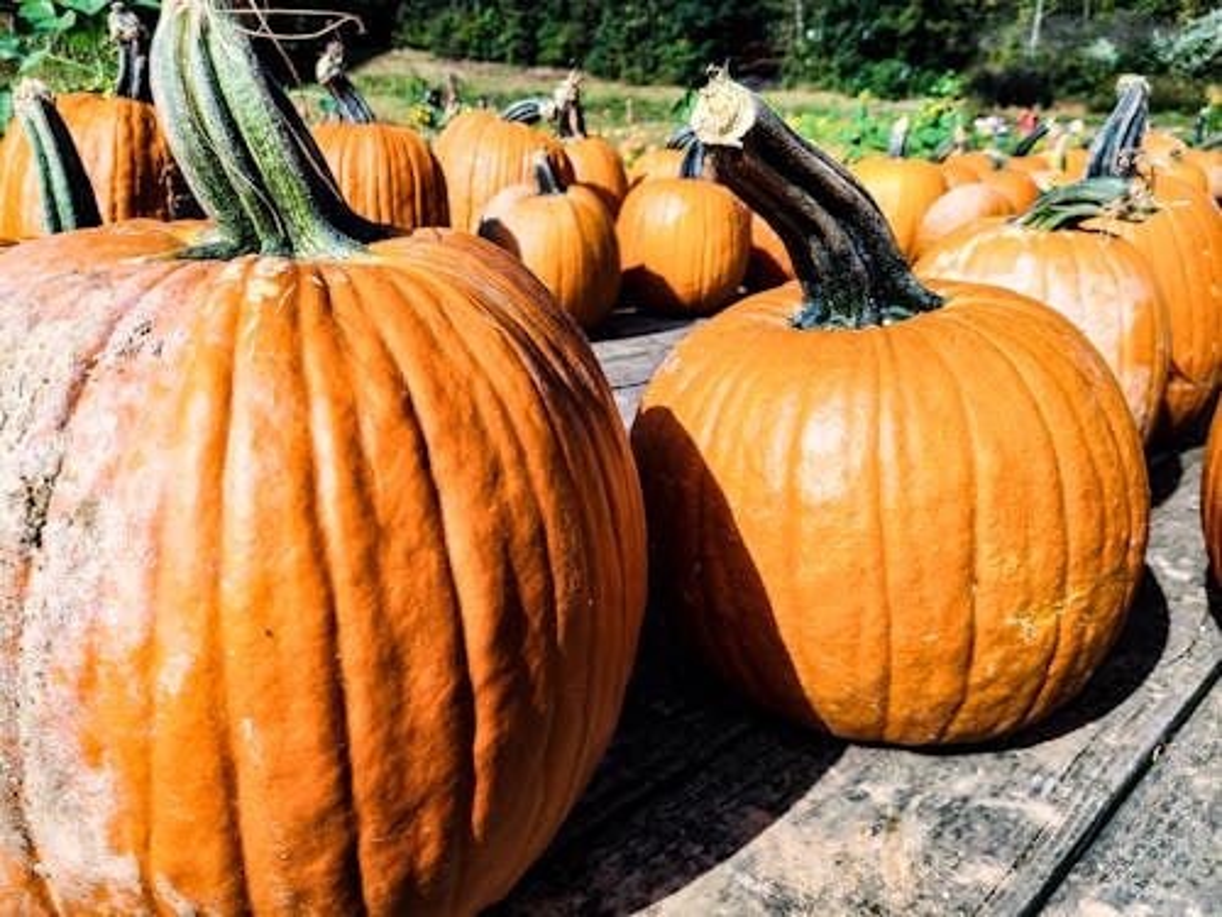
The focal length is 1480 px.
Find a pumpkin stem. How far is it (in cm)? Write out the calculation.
Location: (810, 213)
Edges: (705, 86), (898, 319)
Size in the image = sqrt((898 - 705)^2 + (319 - 86)^2) = 303 px
Real size: about 15.8 cm
Depth = focal length * real size / size in the image = 1480 * 15.8 / 303 = 77.2 cm
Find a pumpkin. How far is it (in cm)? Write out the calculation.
Location: (883, 475)
Edges: (697, 103), (1015, 729)
Size in the image = sqrt((1015 - 697)^2 + (729 - 103)^2) = 702 px
Real size: about 35.3 cm
Depth = focal length * real size / size in the image = 1480 * 35.3 / 702 = 74.4 cm
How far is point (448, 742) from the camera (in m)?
0.59
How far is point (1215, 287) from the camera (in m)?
1.15
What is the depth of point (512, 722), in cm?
60.1
